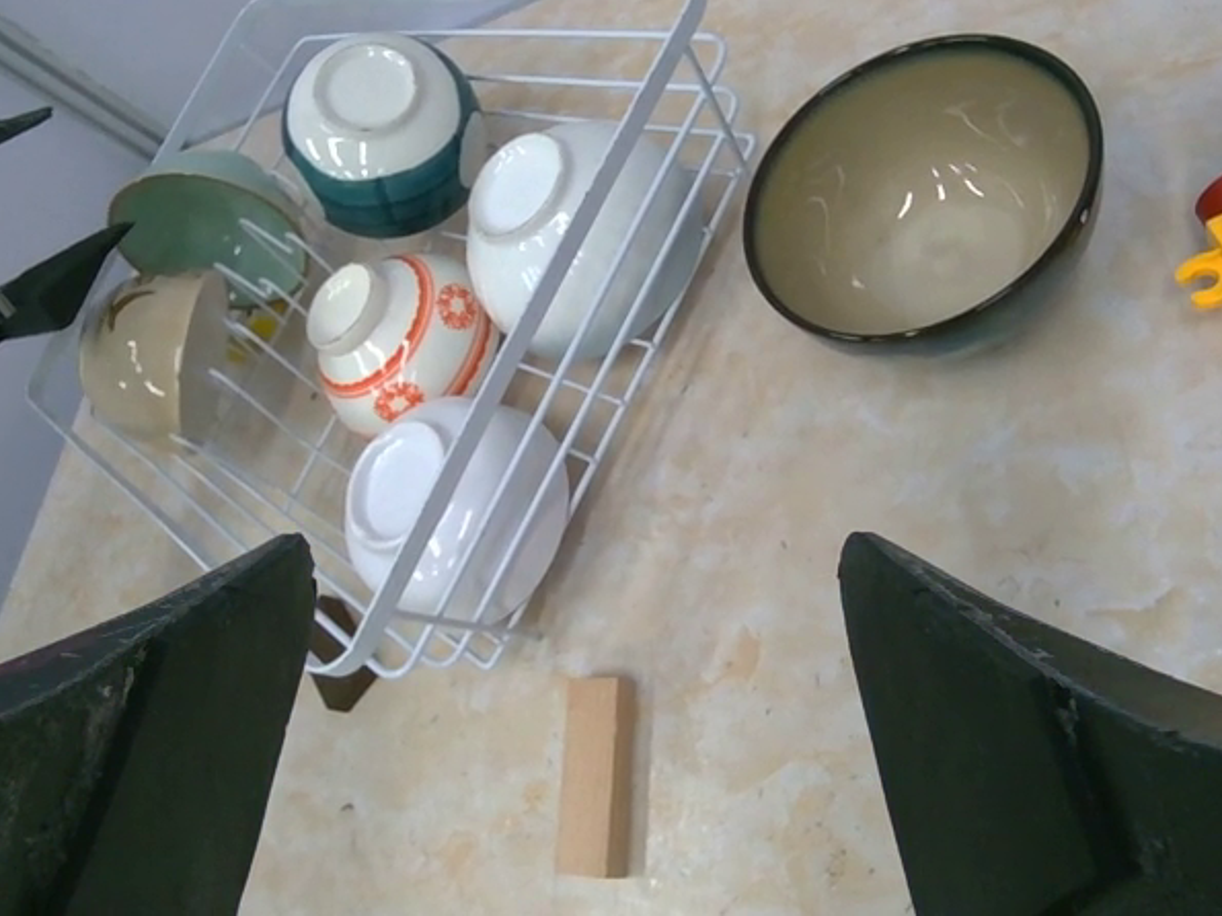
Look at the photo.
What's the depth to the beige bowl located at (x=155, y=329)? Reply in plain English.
Its depth is about 49.0cm.
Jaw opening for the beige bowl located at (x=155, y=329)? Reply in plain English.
Just about 7.8cm.
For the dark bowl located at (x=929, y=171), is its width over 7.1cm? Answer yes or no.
yes
